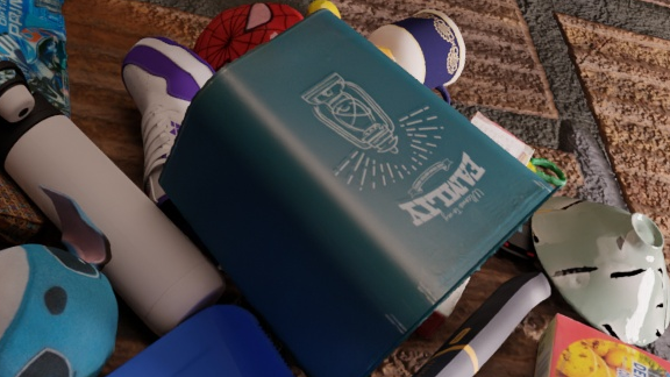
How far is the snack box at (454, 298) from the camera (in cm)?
100.2
